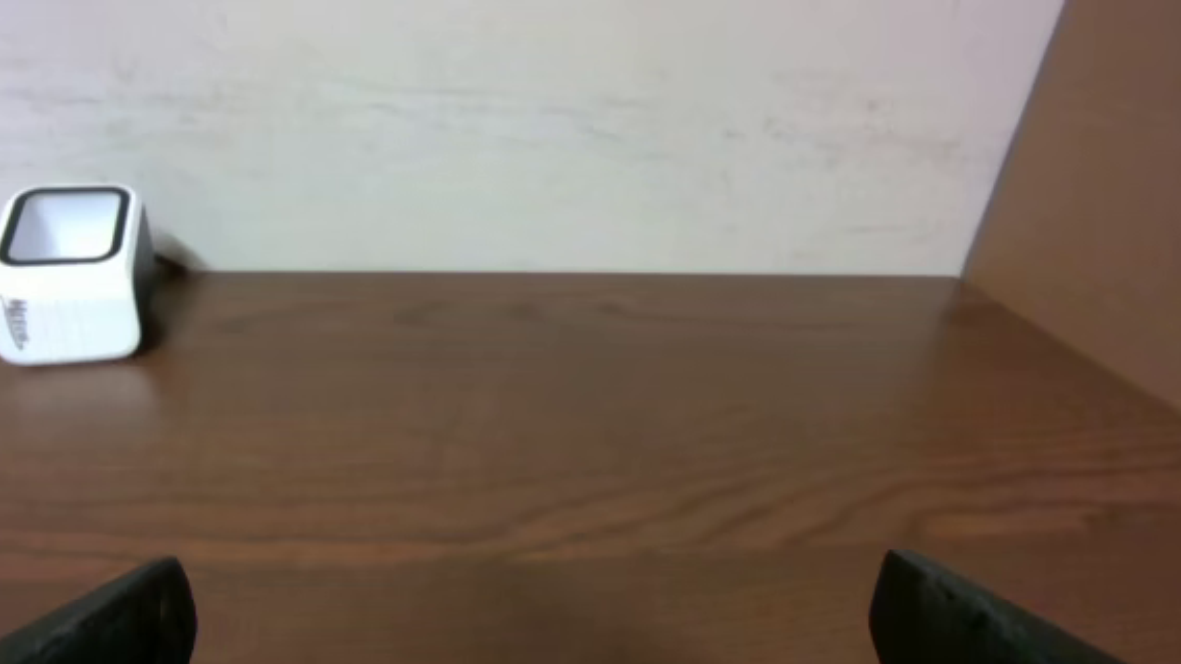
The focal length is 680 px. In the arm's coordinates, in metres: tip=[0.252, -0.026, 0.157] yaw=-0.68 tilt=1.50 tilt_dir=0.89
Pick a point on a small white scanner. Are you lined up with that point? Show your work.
Small white scanner: pixel (65, 271)
Spot straight below the gripper: below the picture
Offset right in the picture ≈ -0.285 m
Offset up in the picture ≈ 0.332 m
Picture right, in the arm's axes = (cos(yaw), sin(yaw)) = (cos(-0.68), sin(-0.68)) = (0.778, -0.629)
Picture up, in the arm's axes = (-sin(yaw), cos(yaw)) = (0.629, 0.778)
Move = offset right × picture right + offset up × picture up = -0.285 × (0.778, -0.629) + 0.332 × (0.629, 0.778) = (-0.013, 0.438) m
Goal = tip + move = (0.252, -0.026) + (-0.013, 0.438) = (0.239, 0.412) m
Distance to move = √((-0.013)² + 0.438²) = 0.438 m
Lined up (within 0.02 m)? 0.438 ≥ 0.02, so no
